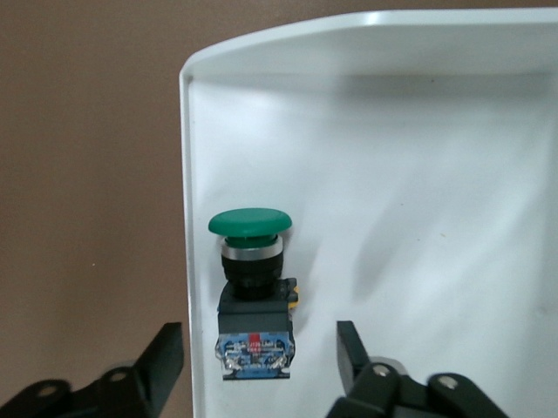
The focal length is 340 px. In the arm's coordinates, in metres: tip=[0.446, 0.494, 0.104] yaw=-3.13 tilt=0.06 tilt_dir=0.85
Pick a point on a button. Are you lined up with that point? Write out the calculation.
Button: at (253, 287)
Spot straight below the gripper: (265, 295)
Gap right in the image ≈ -0.008 m
Gap up in the image ≈ 0.004 m
Image right, in the arm's axes = (cos(yaw), sin(yaw)) = (cos(-3.13), sin(-3.13)) = (-1.000, -0.012)
Image up, in the arm's axes = (-sin(yaw), cos(yaw)) = (0.012, -1.000)
Move = gap right * image right + gap up * image up = -0.008 * (-1.000, -0.012) + 0.004 * (0.012, -1.000) = (0.008, -0.004) m
Target = tip + move = (0.446, 0.494) + (0.008, -0.004) = (0.454, 0.490) m
Distance to move = sqrt(0.008^2 + (-0.004)^2) = 0.009 m
Lined up (within 0.02 m)? 0.009 < 0.02, so yes
